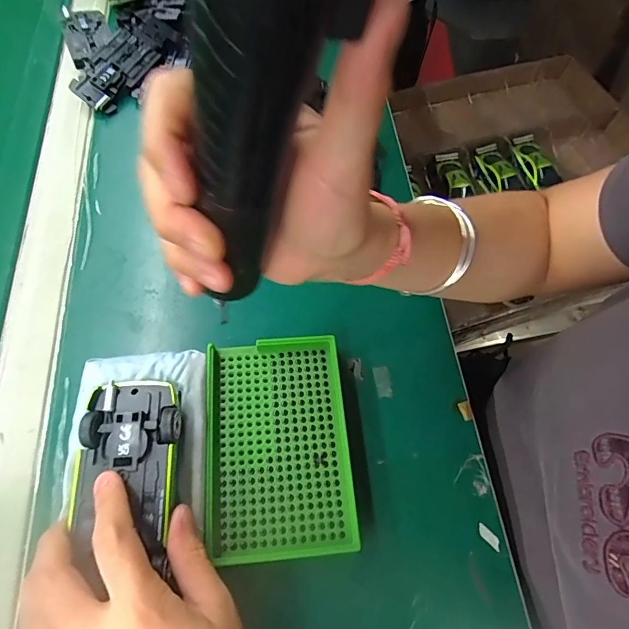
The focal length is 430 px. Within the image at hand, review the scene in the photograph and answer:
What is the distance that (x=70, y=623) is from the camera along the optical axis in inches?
7.55

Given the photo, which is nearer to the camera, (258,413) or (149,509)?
(149,509)

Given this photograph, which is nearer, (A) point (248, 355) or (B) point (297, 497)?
(B) point (297, 497)

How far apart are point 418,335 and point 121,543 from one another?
0.767 ft

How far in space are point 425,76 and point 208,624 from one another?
1.19 metres

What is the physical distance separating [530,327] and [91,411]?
57.5cm

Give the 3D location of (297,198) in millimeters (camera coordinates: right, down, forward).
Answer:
(-6, -45, 167)

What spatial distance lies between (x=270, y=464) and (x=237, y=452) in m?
0.02

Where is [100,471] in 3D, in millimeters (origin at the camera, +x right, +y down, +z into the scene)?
(-118, 87, 238)

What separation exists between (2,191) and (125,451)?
11.41 inches

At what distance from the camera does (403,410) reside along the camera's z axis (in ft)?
1.03

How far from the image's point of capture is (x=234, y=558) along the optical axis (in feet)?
0.82

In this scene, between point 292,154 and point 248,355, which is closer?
point 292,154

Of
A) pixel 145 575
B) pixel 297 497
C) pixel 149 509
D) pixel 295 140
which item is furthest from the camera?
pixel 297 497

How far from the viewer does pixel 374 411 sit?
313 millimetres

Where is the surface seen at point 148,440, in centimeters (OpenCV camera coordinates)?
(-9.6, 7.3, 24.9)

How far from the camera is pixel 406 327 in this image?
33.4 centimetres

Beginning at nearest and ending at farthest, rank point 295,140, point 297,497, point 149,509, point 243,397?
point 295,140 → point 149,509 → point 297,497 → point 243,397

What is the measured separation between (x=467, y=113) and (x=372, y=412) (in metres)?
0.69

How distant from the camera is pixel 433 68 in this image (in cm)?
104.0

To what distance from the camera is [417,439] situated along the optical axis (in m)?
0.31

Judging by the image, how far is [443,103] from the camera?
78.5 cm

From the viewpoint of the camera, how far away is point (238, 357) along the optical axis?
0.31 m
